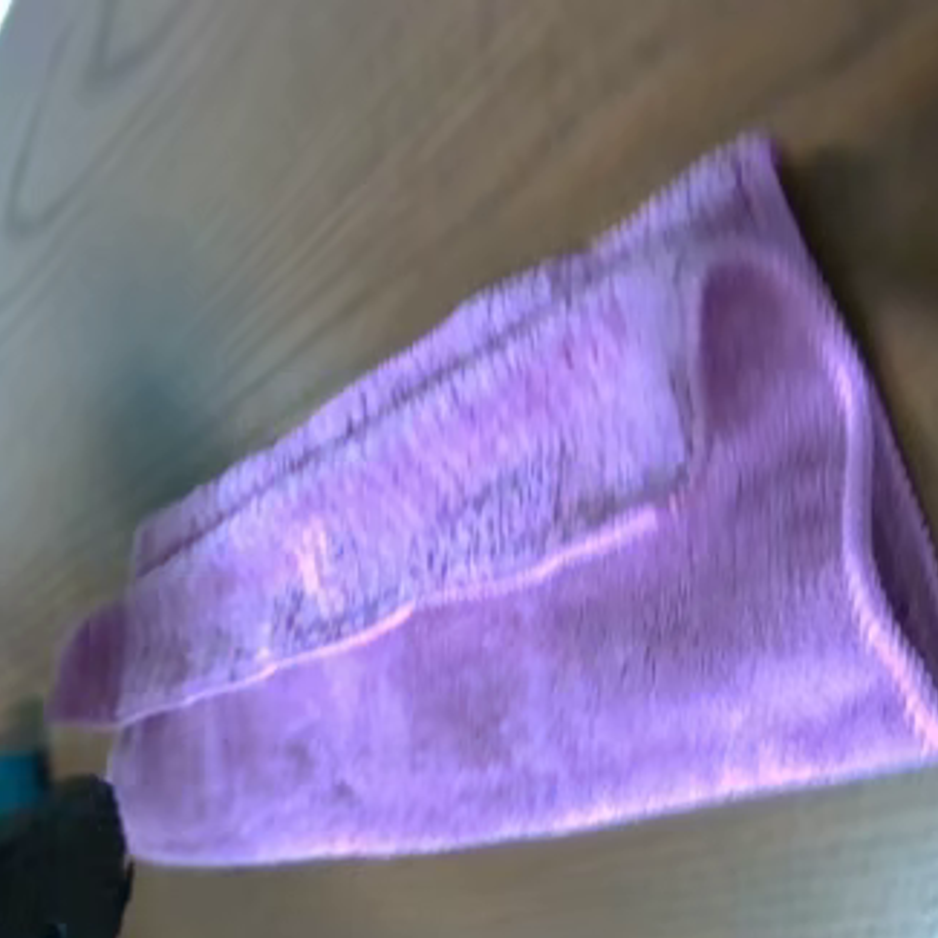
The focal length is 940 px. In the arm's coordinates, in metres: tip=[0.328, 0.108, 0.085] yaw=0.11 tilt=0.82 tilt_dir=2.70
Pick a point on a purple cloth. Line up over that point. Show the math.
Purple cloth: at (546, 607)
Where the gripper would land: (899, 706)
Gap right in the image: about -0.083 m
Gap up in the image: about 0.009 m
Image right, in the arm's axes = (cos(yaw), sin(yaw)) = (cos(0.11), sin(0.11)) = (0.994, 0.110)
Image up, in the arm's axes = (-sin(yaw), cos(yaw)) = (-0.110, 0.994)
Move = gap right * image right + gap up * image up = -0.083 * (0.994, 0.110) + 0.009 * (-0.110, 0.994) = (-0.083, 0.000) m
Target = tip + move = (0.328, 0.108) + (-0.083, 0.000) = (0.245, 0.108) m
Distance to move = sqrt((-0.083)^2 + 0.000^2) = 0.083 m
Lined up before the move (within 0.02 m)? 0.083 >= 0.02, so no
